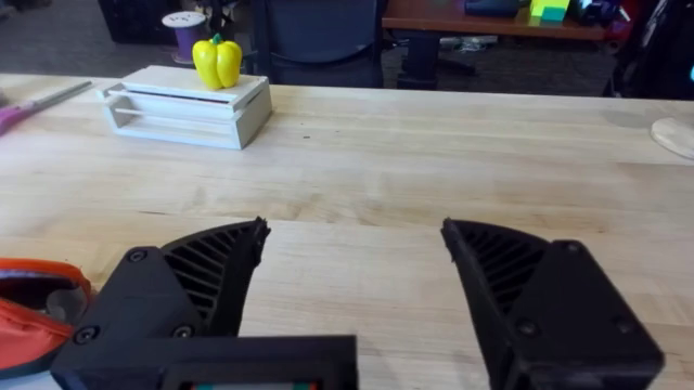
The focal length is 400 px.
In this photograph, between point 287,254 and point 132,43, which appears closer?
point 287,254

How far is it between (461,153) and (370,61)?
3.601 ft

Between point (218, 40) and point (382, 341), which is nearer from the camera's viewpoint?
point (382, 341)

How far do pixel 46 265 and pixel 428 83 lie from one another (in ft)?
4.786

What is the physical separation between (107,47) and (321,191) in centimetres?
363.5

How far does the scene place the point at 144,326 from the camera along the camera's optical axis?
4.37 inches

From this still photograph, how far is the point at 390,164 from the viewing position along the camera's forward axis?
0.489 m

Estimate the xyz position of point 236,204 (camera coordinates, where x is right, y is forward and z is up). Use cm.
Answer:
(-12.5, 43.2, -1.6)

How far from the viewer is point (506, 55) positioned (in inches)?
121.81

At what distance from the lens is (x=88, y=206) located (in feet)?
1.408

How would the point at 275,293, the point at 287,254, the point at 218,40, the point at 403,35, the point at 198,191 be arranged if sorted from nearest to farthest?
the point at 275,293, the point at 287,254, the point at 198,191, the point at 218,40, the point at 403,35

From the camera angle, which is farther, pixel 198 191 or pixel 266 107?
pixel 266 107

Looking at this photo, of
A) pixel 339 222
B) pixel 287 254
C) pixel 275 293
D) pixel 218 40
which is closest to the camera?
pixel 275 293

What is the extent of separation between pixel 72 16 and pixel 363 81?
12.647 ft

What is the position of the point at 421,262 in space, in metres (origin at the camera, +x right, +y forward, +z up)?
(0.065, 0.368, -0.068)

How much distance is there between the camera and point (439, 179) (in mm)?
466

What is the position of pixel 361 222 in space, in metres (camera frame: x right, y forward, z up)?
(0.010, 0.409, -0.034)

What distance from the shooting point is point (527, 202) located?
433 mm

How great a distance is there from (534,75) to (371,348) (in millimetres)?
2979

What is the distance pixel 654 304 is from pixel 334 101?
464 millimetres

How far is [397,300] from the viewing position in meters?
0.337

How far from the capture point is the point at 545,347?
0.102 metres

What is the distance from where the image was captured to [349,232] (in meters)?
0.398
